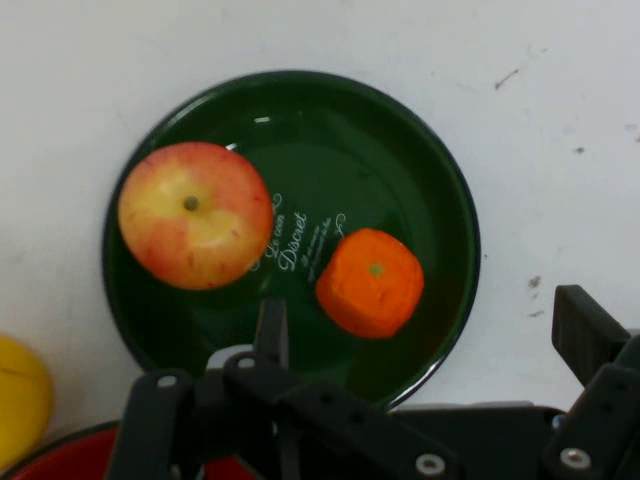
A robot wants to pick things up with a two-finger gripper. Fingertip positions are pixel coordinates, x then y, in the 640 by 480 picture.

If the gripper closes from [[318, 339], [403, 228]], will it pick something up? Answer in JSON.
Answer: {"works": true}

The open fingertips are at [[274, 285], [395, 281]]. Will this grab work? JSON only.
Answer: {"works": false, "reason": "finger_hits_object"}

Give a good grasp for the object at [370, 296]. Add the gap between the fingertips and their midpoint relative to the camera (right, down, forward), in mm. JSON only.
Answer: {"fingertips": [[313, 252], [425, 324]], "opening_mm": 78, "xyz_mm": [28, 29, 357]}

